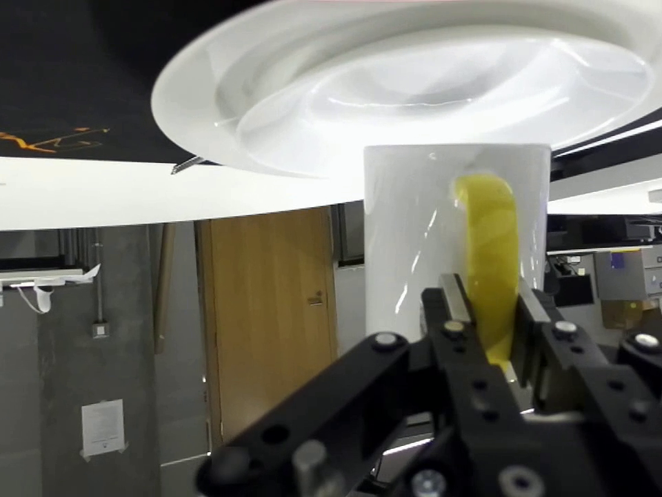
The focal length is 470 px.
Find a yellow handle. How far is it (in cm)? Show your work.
Position in the image: (483, 192)
Opposite edges: (465, 273), (519, 268)
Apparent span = √((519 - 465)² + (273 - 268)²) = 54 px
Physical span ≈ 1.7 cm
Depth = focal length · physical span / apparent span = 470 · 1.7 / 54 = 14.8 cm
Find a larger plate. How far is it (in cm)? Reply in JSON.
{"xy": [315, 78], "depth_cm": 15.3}
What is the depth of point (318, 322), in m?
3.970
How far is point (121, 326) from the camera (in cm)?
293.2
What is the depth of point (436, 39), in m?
0.139
